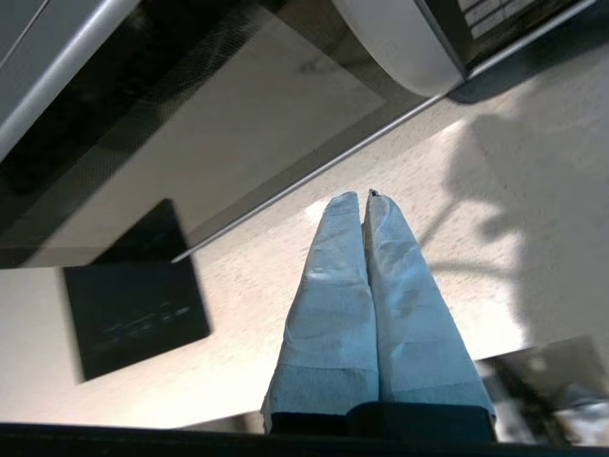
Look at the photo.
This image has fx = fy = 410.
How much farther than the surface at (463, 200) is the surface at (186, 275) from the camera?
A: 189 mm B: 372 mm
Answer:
A
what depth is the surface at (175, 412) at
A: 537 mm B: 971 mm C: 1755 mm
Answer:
A
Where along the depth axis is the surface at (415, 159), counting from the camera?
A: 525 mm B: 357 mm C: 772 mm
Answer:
B
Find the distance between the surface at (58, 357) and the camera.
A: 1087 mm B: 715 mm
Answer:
B
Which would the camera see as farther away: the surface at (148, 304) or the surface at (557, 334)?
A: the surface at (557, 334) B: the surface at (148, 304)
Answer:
B
